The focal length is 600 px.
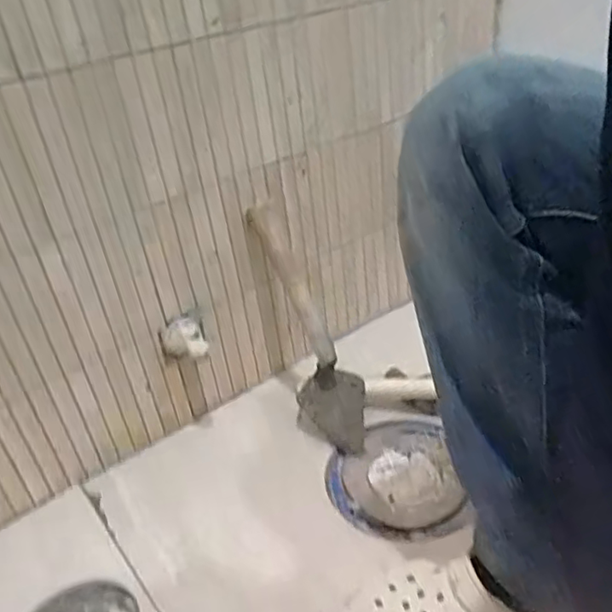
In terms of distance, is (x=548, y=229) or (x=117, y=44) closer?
(x=548, y=229)

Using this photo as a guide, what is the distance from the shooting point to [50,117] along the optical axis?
23.83 inches

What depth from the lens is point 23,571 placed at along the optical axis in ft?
2.13

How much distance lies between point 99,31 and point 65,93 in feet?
0.23

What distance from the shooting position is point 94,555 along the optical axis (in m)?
0.66

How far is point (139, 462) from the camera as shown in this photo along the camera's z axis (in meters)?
0.76

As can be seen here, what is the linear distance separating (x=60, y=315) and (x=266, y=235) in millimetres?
266

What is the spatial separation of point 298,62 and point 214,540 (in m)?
0.58

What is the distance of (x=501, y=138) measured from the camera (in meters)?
0.36

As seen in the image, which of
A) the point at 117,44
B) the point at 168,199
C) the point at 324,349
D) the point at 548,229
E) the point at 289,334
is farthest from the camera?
the point at 289,334

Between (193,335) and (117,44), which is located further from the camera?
(193,335)

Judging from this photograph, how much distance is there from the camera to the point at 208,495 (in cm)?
71.9

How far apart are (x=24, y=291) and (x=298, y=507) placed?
0.39 m

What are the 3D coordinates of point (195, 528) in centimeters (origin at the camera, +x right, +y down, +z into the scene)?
(-12.7, 25.7, 67.7)

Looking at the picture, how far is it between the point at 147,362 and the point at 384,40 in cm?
54.2

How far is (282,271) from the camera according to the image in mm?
814

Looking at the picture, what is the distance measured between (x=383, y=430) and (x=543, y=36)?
1.929 feet

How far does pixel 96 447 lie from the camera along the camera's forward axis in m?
0.76

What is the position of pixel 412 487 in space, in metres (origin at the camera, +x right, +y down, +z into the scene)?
(0.127, 0.219, 0.707)

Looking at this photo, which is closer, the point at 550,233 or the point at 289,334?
the point at 550,233

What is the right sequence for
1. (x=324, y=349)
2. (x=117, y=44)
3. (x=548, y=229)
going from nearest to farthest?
(x=548, y=229), (x=117, y=44), (x=324, y=349)

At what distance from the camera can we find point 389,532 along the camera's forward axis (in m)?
0.65

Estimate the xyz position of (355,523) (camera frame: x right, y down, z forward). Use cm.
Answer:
(5.6, 24.9, 67.1)
